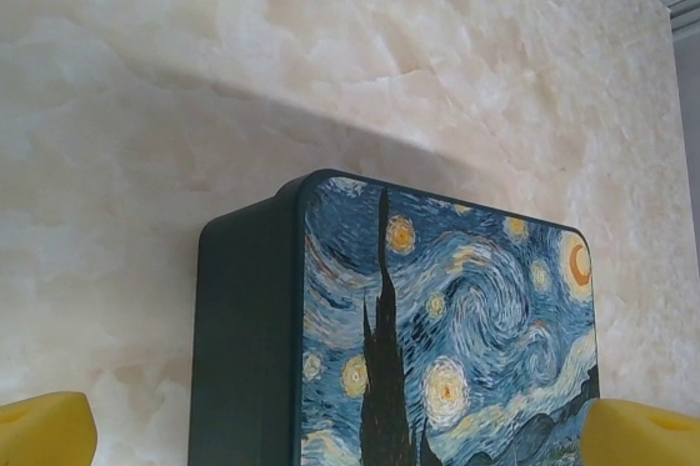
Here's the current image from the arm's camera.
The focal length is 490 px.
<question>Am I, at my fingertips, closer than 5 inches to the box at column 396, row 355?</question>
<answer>yes</answer>
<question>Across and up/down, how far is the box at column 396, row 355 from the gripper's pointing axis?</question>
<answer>right by 0.7 inches, then down by 1.1 inches</answer>
